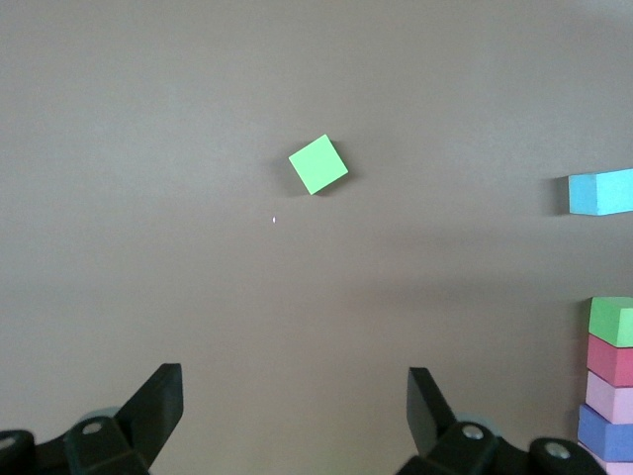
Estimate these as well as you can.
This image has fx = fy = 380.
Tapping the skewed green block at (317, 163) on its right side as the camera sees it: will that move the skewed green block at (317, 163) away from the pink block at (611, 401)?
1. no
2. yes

2. yes

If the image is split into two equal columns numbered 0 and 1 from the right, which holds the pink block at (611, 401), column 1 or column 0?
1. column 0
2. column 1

1. column 0

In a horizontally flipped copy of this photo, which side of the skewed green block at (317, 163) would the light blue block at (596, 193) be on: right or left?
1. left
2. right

1. left

